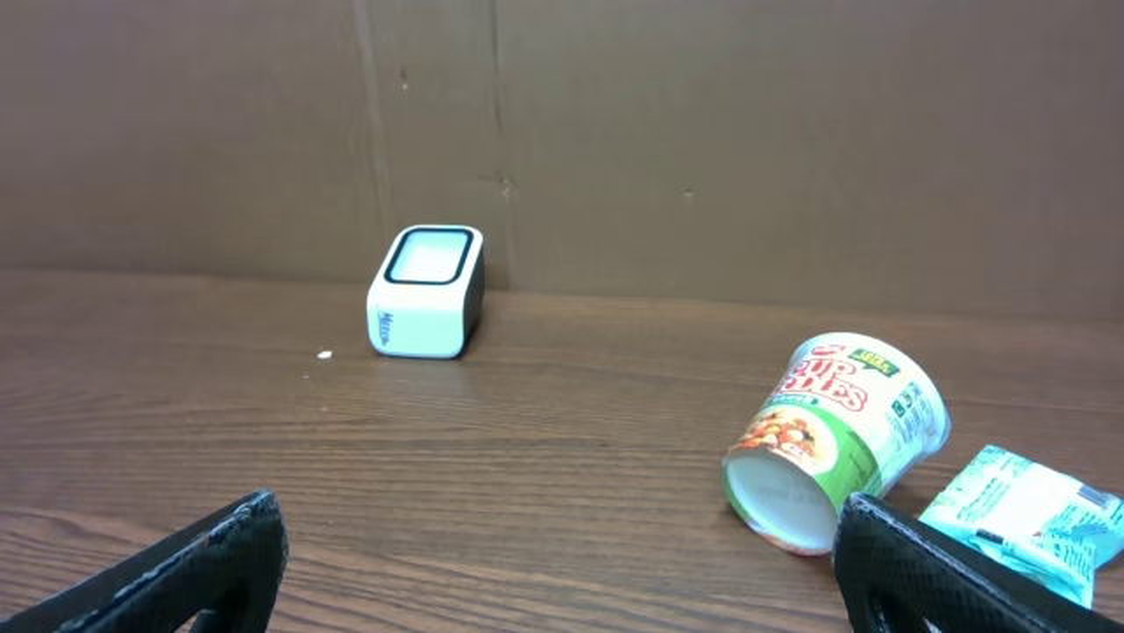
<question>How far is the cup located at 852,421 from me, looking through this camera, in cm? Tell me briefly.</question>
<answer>The cup located at 852,421 has a depth from the camera of 29.9 cm.</answer>
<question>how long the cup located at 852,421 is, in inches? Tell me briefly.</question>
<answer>The overall length of the cup located at 852,421 works out to 5.2 in.</answer>
